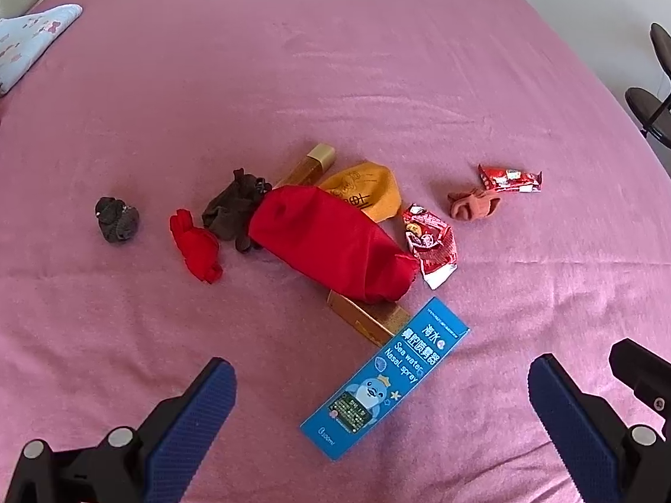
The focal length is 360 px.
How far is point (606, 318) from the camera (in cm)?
46.0
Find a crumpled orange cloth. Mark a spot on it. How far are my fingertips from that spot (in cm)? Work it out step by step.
Where the fingertips would meet: at (381, 353), depth: about 13.1 cm
Crumpled orange cloth: at (365, 192), depth: about 43.4 cm
Forward = object depth - fingertip depth = 43.4 - 13.1 = 30.3 cm
Right of the fingertips: about -2.0 cm
Down from the fingertips: about -11.4 cm
Total distance = sqrt(forward^2 + right^2 + down^2) = sqrt(30.3^2 + (-2.0)^2 + (-11.4)^2) = 32.4 cm
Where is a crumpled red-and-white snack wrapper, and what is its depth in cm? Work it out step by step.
Location: (431, 242)
Edges: (412, 204), (447, 273)
Apparent span = sqrt((447 - 412)^2 + (273 - 204)^2) = 77 px
True span: about 9.2 cm
Distance from the camera = focal length * true span / apparent span = 360 * 9.2 / 77 = 43.0 cm
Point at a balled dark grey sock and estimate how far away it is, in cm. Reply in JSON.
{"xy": [116, 219], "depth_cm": 38.0}
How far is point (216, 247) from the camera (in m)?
0.397
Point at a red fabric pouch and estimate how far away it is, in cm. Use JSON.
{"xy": [332, 242], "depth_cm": 37.5}
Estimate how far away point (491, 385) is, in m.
0.390
